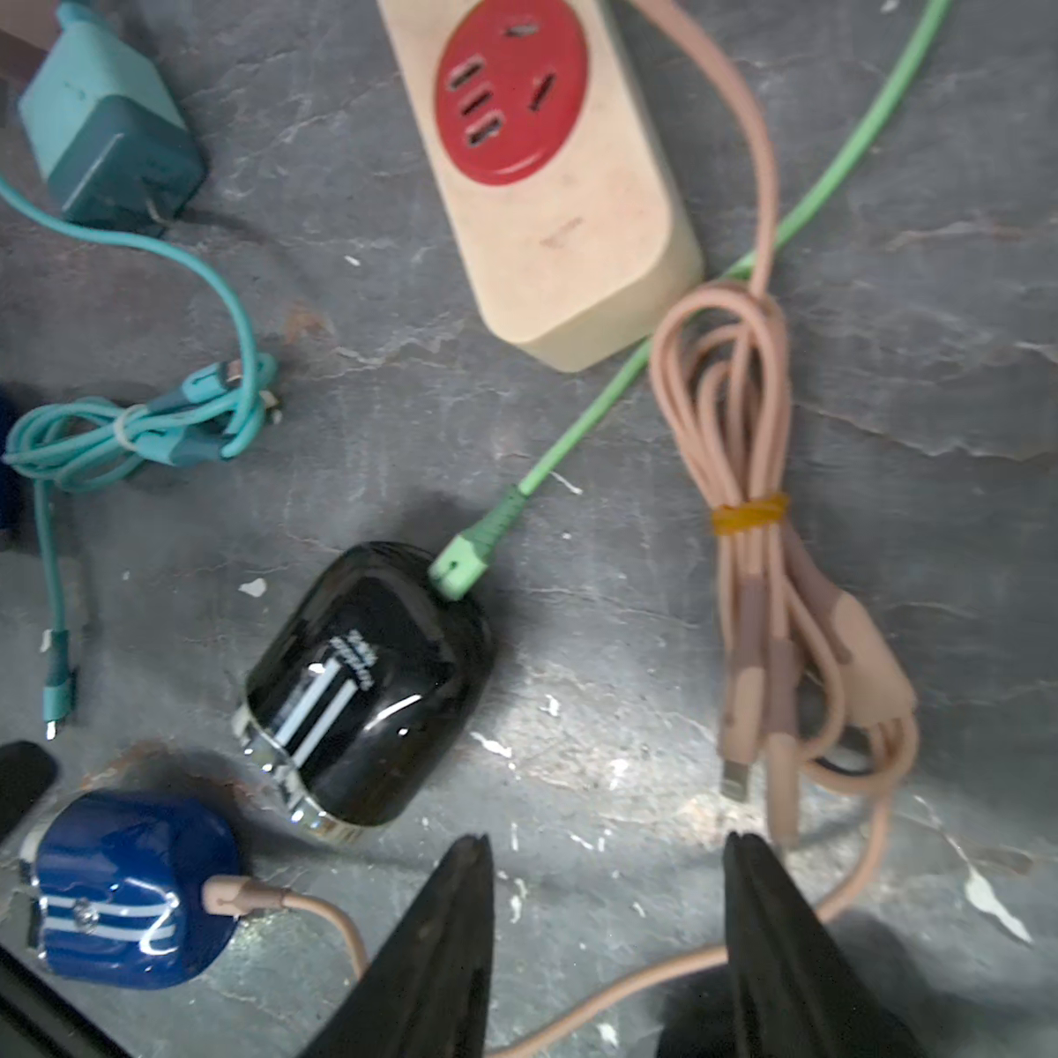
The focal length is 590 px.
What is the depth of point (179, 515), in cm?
21.1
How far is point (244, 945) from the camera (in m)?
0.209
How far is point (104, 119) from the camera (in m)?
0.177
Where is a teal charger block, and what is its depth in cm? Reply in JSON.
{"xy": [111, 141], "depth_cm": 17.7}
